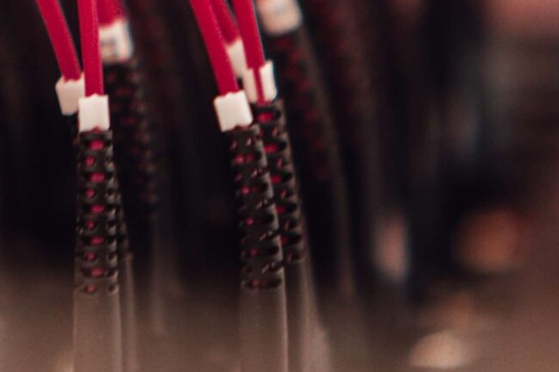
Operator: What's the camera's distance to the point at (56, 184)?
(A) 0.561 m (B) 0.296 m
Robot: (B) 0.296 m
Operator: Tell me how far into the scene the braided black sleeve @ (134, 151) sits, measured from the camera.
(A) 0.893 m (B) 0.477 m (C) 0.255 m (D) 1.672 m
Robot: (C) 0.255 m
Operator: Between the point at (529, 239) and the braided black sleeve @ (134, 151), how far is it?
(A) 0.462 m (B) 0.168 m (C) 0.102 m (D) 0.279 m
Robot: (C) 0.102 m
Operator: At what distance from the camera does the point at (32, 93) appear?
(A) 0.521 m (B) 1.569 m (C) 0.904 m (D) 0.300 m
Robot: (D) 0.300 m
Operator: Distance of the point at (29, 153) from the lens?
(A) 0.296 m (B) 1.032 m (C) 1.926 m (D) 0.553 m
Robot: (A) 0.296 m
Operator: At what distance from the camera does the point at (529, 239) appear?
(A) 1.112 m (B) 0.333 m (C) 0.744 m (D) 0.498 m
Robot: (B) 0.333 m
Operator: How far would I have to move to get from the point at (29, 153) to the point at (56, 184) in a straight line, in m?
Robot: 0.005 m.
